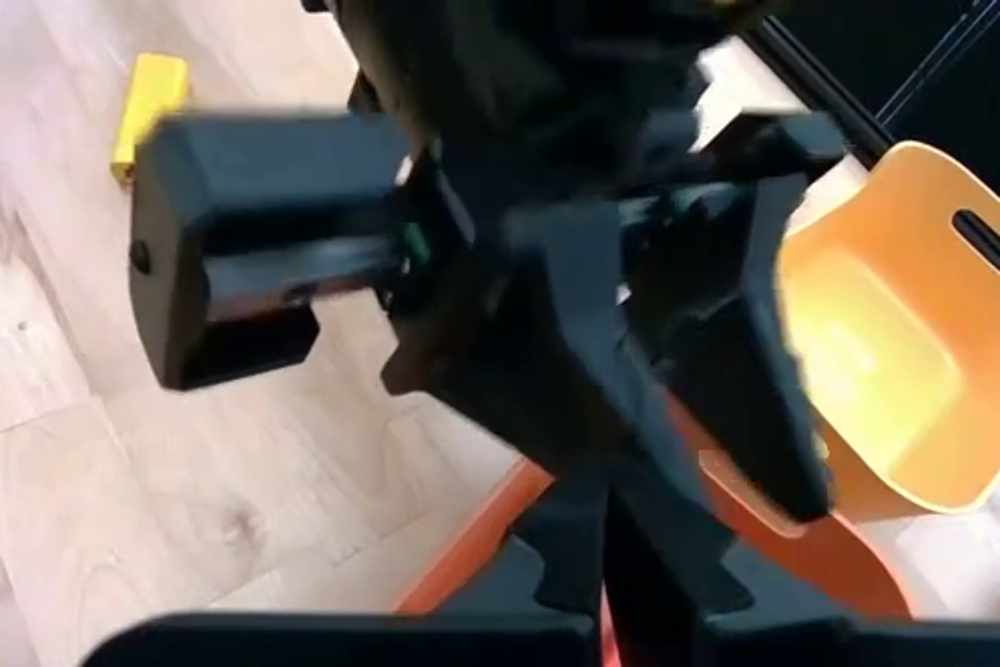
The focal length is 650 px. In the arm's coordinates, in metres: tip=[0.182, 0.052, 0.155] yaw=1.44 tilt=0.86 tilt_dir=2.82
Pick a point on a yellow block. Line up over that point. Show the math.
Yellow block: pixel (161, 71)
Going straight down, the gripper lands at: (474, 607)
Error right in the picture ≈ -0.174 m
Error up in the picture ≈ 0.246 m
Picture right, in the arm's axes = (cos(yaw), sin(yaw)) = (cos(1.44), sin(1.44)) = (0.130, 0.991)
Picture up, in the arm's axes = (-sin(yaw), cos(yaw)) = (-0.991, 0.130)
Move = error right × picture right + error up × picture up = -0.174 × (0.130, 0.991) + 0.246 × (-0.991, 0.130) = (-0.266, -0.140) m
Target = tip + move = (0.182, 0.052) + (-0.266, -0.140) = (-0.084, -0.088) m
Distance to move = √((-0.266)² + (-0.140)²) = 0.301 m
Lined up to begin with (within 0.02 m)? 0.301 ≥ 0.02, so no
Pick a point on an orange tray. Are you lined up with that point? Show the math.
Orange tray: pixel (946, 344)
Going straight down, the gripper lands at: (474, 607)
Error right in the picture ≈ 0.280 m
Error up in the picture ≈ 0.159 m
Picture right, in the arm's axes = (cos(yaw), sin(yaw)) = (cos(1.44), sin(1.44)) = (0.130, 0.991)
Picture up, in the arm's axes = (-sin(yaw), cos(yaw)) = (-0.991, 0.130)
Move = error right × picture right + error up × picture up = 0.280 × (0.130, 0.991) + 0.159 × (-0.991, 0.130) = (-0.121, 0.298) m
Target = tip + move = (0.182, 0.052) + (-0.121, 0.298) = (0.061, 0.350) m
Distance to move = √((-0.121)² + 0.298²) = 0.322 m
Lined up (within 0.02 m)? 0.322 ≥ 0.02, so no
